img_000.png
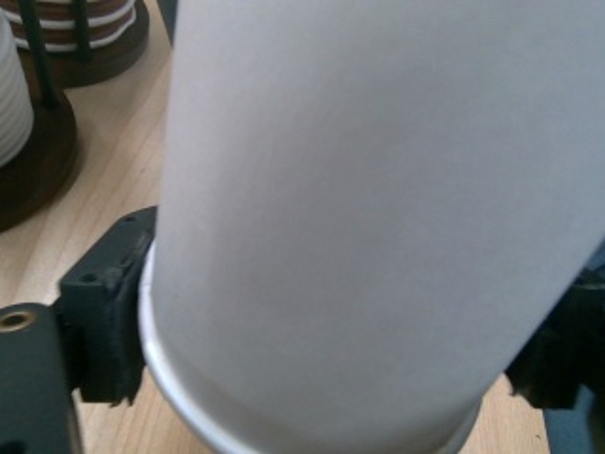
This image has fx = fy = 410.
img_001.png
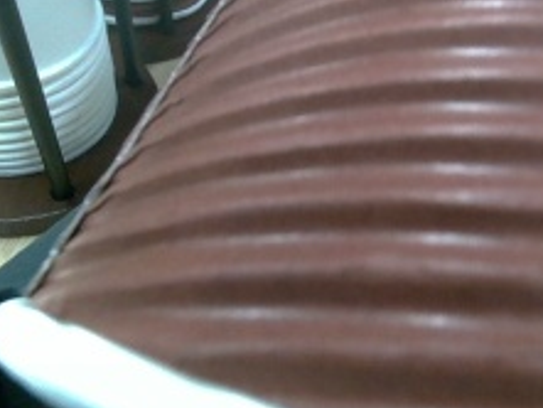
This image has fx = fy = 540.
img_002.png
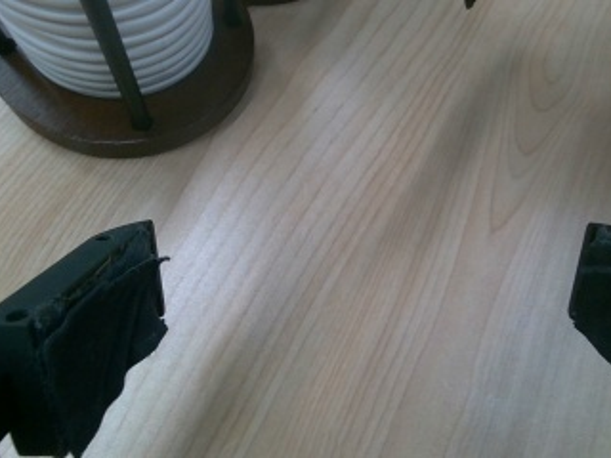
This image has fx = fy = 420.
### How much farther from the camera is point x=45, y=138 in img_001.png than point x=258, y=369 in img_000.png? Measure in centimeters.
12.2cm

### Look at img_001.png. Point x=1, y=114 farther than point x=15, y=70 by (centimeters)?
approximately 3.2cm

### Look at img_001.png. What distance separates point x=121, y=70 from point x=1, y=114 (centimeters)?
approximately 7.1cm

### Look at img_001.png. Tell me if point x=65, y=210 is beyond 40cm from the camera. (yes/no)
no

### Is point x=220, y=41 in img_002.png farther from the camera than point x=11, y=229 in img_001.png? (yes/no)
no

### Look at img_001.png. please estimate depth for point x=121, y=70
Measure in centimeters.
approximately 25.1cm

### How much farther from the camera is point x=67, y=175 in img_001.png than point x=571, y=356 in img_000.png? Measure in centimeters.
13.2cm

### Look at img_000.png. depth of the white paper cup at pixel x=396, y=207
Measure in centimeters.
approximately 4.8cm

